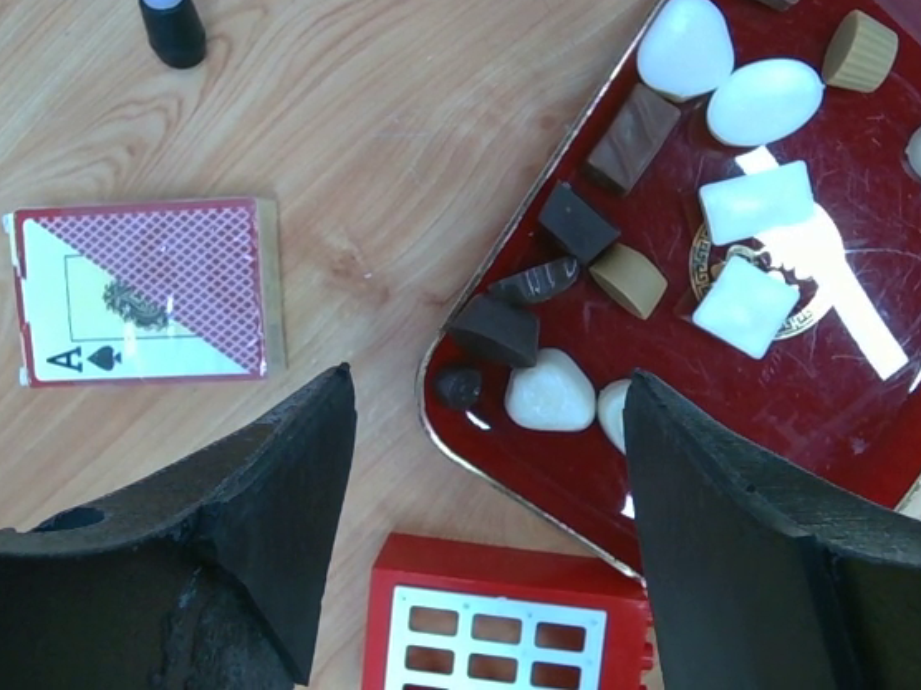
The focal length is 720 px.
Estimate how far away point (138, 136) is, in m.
0.272
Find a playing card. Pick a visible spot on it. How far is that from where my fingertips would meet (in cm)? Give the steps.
Where the fingertips would meet: pixel (487, 383), depth ≈ 14.9 cm
Playing card: pixel (143, 290), depth ≈ 25.4 cm
Forward = object depth − fingertip depth = 25.4 − 14.9 = 10.5 cm
Right of the fingertips ≈ -12.4 cm
Down from the fingertips ≈ -2.1 cm
Total distance = √(forward² + right² + down²) = √(10.5² + (-12.4)² + (-2.1)²) = 16.4 cm
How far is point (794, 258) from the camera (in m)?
0.258
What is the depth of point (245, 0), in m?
0.266
